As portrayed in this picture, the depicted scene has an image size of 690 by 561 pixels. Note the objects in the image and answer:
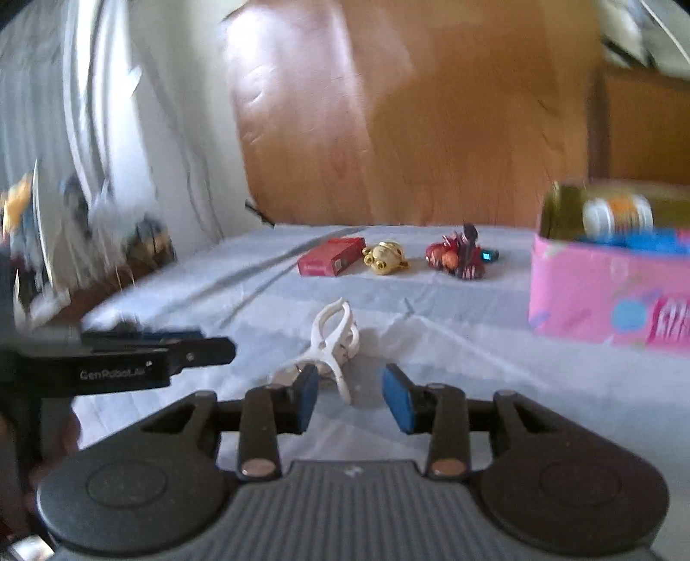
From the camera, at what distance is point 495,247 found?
14.81 inches

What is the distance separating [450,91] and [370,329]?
39.1 centimetres

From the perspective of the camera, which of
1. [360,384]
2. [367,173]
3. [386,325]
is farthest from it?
[367,173]

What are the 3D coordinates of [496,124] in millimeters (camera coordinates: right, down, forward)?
(217, -258, 397)

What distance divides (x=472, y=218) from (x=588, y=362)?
1.228ft

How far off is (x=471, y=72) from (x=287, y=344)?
0.453m

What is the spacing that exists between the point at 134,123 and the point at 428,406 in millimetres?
980

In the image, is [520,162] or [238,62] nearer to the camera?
[520,162]

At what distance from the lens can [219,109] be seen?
2.166ft

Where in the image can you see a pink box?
(604, 294)

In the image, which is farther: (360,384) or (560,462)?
(360,384)

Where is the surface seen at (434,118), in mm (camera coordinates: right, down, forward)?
(132, -281, 439)

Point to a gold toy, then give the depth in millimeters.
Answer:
(385, 258), 356 millimeters

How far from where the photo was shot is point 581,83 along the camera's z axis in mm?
291

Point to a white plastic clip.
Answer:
(334, 345)

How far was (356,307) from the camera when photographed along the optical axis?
0.309 metres

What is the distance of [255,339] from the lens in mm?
297

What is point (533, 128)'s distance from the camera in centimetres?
36.8

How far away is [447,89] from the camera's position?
404 mm

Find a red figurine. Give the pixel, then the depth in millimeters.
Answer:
[458, 255], 307 millimeters

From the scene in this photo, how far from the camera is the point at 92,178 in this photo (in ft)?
2.839

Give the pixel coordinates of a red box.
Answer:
(331,256)
